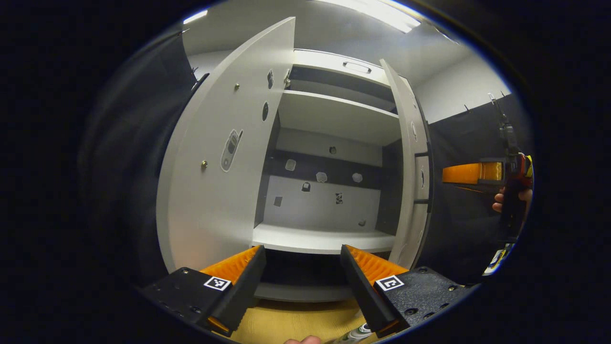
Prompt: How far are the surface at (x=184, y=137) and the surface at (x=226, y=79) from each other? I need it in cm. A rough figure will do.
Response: 7 cm

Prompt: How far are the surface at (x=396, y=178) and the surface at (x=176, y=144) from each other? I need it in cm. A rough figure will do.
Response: 63 cm

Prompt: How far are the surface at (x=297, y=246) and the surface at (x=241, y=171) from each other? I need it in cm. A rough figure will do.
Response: 24 cm

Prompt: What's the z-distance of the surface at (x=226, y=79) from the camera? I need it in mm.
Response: 95 mm

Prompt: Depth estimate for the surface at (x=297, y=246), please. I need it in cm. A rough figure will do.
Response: 32 cm

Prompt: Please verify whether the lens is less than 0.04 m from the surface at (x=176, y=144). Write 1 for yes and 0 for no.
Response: 0

